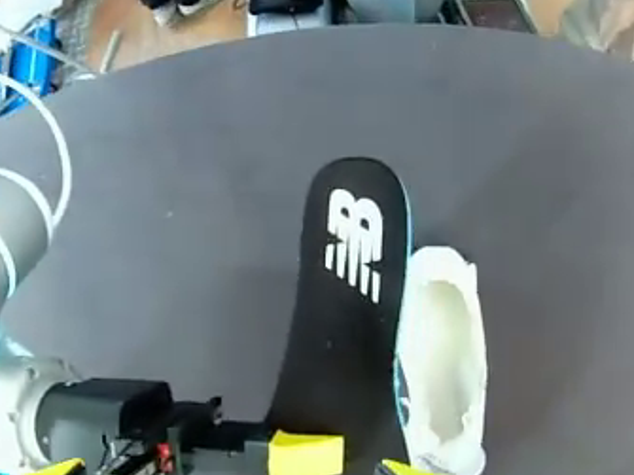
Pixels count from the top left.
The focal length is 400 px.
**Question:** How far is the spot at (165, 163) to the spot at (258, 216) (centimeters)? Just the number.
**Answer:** 15

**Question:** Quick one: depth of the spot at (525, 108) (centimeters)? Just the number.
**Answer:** 42

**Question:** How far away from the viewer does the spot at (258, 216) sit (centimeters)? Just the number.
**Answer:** 47

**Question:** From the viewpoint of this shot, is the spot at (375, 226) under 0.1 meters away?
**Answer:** No

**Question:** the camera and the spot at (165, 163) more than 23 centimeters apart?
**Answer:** Yes

